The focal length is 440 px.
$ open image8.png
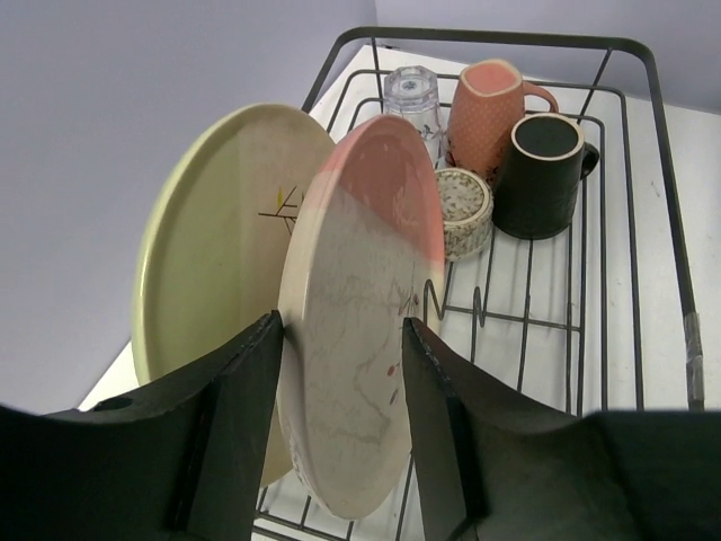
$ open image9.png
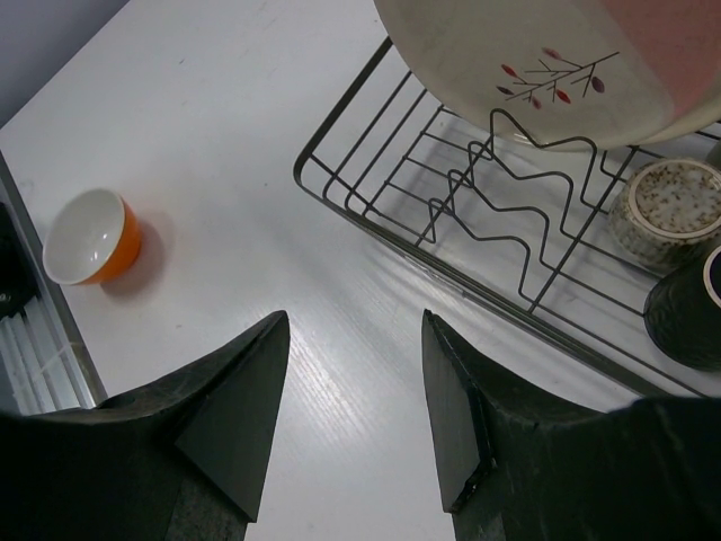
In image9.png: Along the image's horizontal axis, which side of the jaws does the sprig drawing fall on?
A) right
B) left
A) right

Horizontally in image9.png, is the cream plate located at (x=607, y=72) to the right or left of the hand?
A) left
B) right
B) right

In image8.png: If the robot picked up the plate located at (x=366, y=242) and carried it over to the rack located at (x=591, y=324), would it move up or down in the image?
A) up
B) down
B) down

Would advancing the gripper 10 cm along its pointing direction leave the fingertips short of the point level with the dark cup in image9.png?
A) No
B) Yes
A) No

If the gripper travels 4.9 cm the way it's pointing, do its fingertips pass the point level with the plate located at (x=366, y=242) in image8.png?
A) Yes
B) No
B) No

